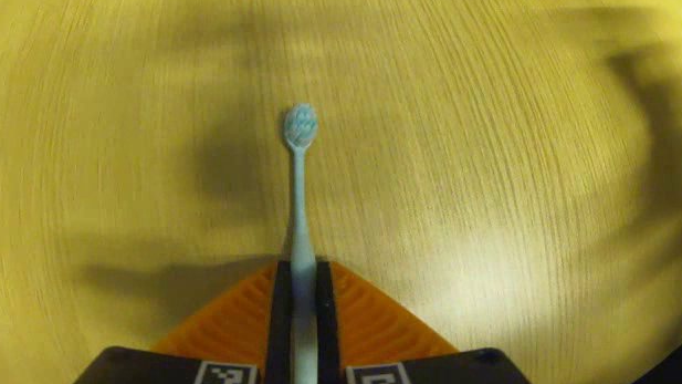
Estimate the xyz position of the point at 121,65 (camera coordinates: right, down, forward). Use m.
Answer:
(-0.125, -0.076, 0.161)

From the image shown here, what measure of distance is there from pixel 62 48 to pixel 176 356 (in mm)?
220

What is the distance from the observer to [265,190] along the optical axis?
0.516 ft

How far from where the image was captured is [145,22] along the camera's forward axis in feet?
0.544

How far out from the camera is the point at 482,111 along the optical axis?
16.9cm

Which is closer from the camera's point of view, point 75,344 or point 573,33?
point 75,344

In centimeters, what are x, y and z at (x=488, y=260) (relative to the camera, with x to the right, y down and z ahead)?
(6.9, 4.0, 15.7)

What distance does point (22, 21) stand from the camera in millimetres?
157

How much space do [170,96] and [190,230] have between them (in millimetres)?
78

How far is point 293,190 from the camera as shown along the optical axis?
15.7 centimetres

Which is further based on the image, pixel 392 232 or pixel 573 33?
pixel 573 33

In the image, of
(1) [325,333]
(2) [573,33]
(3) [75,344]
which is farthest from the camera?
(2) [573,33]

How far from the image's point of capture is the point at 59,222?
14.5cm

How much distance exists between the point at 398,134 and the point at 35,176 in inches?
7.93

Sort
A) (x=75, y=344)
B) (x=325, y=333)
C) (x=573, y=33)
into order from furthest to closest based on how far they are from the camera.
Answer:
(x=573, y=33)
(x=75, y=344)
(x=325, y=333)

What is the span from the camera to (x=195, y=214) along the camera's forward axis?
0.153 metres

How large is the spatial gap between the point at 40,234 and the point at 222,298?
123 millimetres

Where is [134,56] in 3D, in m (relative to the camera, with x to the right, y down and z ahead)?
(-0.118, -0.082, 0.162)

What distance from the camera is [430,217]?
0.522ft

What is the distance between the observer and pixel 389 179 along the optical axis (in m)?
0.161

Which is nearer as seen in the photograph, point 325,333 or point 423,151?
point 325,333

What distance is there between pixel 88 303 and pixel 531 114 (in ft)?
0.845

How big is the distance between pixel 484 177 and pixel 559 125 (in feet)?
0.204
